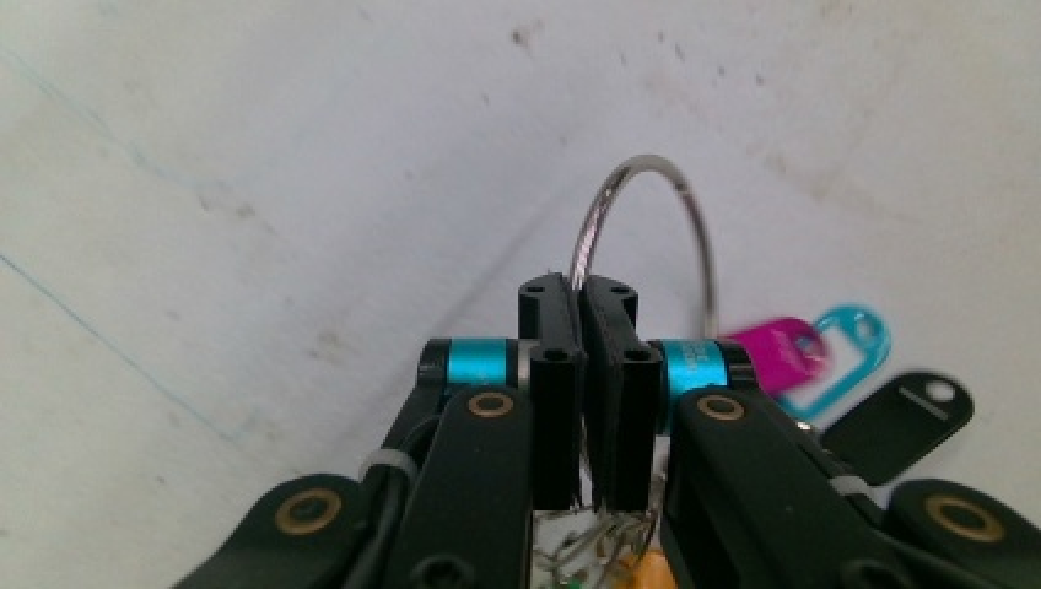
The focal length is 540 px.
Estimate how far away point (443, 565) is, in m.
0.049
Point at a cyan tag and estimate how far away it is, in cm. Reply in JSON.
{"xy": [853, 349], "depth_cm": 17.3}
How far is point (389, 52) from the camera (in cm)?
19.4
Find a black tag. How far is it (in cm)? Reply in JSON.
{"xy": [894, 423], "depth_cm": 16.8}
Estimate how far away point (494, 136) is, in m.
0.187
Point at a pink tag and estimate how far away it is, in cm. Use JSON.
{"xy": [779, 344], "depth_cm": 17.3}
